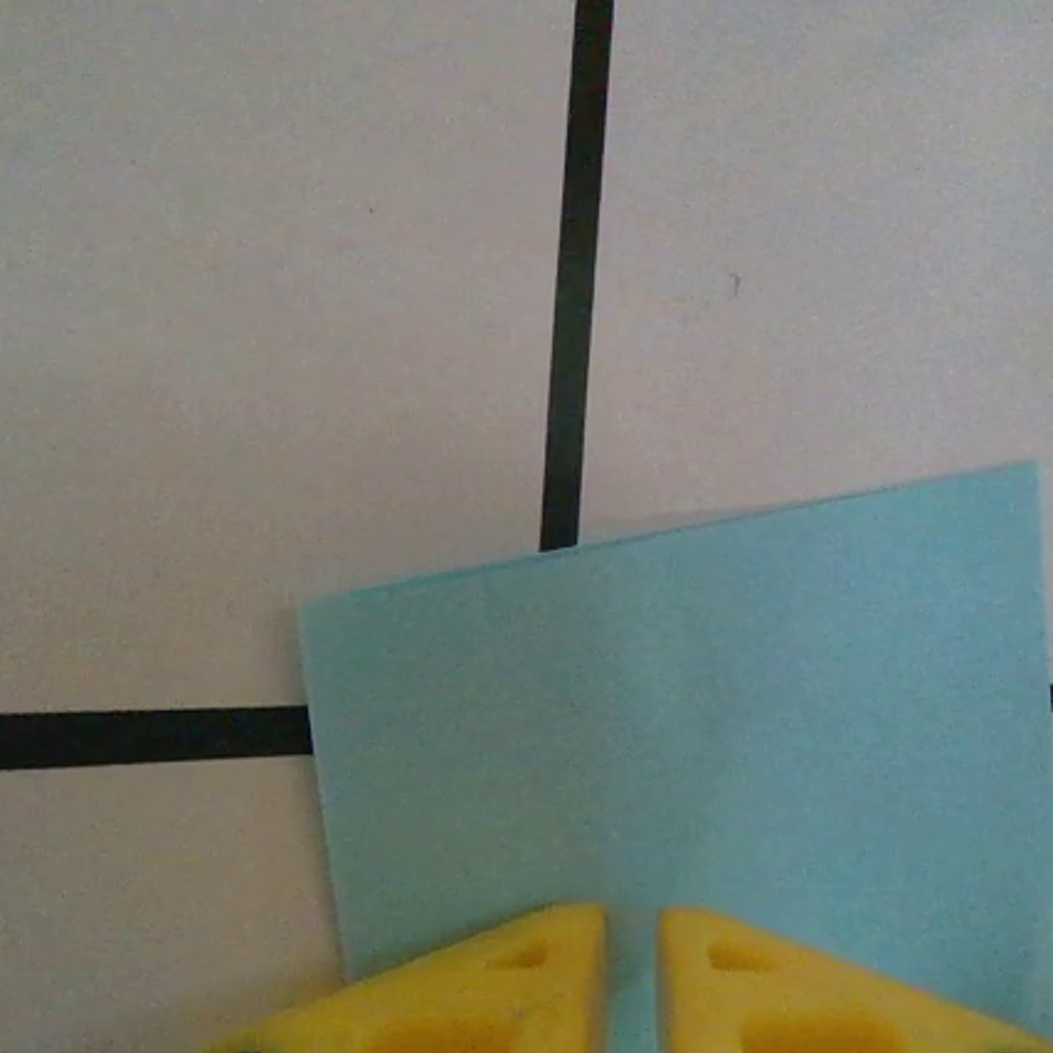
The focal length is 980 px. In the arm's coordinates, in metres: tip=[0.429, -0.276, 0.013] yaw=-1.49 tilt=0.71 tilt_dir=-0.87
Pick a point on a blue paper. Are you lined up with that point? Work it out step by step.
Blue paper: pixel (775, 716)
Spot straight below the gripper: (609, 944)
Gap right in the image ≈ 0.021 m
Gap up in the image ≈ 0.020 m
Image right, in the arm's axes = (cos(yaw), sin(yaw)) = (cos(-1.49), sin(-1.49)) = (0.081, -0.997)
Image up, in the arm's axes = (-sin(yaw), cos(yaw)) = (0.997, 0.081)
Move = gap right * image right + gap up * image up = 0.021 * (0.081, -0.997) + 0.020 * (0.997, 0.081) = (0.022, -0.019) m
Target = tip + move = (0.429, -0.276) + (0.022, -0.019) = (0.451, -0.295) m
Length of the move = sqrt(0.022^2 + (-0.019)^2) = 0.029 m
Lined up (within 0.02 m)? 0.029 >= 0.02, so no
